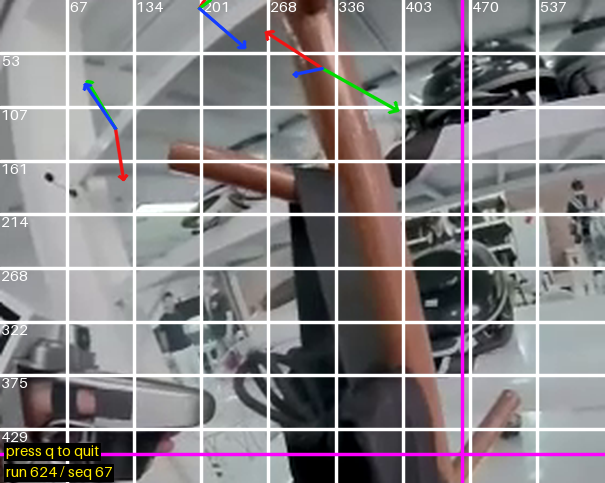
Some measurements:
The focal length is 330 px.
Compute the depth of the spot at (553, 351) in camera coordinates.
0.549 m
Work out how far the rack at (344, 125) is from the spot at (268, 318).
0.730 m
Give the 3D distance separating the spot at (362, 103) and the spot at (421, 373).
0.153 m
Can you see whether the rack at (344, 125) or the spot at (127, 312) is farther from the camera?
the spot at (127, 312)
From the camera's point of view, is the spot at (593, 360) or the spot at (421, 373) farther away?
the spot at (593, 360)
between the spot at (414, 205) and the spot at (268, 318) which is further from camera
the spot at (414, 205)
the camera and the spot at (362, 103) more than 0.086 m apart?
yes
